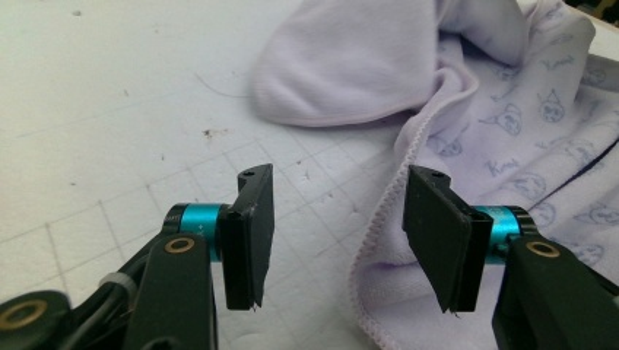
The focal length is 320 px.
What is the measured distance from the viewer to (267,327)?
0.118 m

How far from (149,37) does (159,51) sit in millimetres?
20

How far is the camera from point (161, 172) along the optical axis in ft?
0.503

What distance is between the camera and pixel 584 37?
8.23 inches

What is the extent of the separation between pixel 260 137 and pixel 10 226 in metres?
0.114

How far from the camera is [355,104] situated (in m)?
0.191

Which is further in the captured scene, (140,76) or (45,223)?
(140,76)

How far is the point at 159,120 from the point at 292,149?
75 millimetres

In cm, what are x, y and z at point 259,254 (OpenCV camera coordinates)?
(-1.3, 2.0, 8.0)

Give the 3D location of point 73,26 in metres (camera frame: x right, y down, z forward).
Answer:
(-0.162, -0.102, 0.216)

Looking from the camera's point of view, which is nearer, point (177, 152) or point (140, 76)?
point (177, 152)

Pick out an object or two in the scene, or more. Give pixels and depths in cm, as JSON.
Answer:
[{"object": "lilac garment", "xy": [510, 124], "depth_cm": 19.4}]

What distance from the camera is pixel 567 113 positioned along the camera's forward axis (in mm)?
197

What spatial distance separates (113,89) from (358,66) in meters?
0.147

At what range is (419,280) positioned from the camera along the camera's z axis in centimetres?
10.9

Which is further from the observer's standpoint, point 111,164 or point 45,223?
point 111,164

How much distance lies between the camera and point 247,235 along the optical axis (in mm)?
73

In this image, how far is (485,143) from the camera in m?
0.185
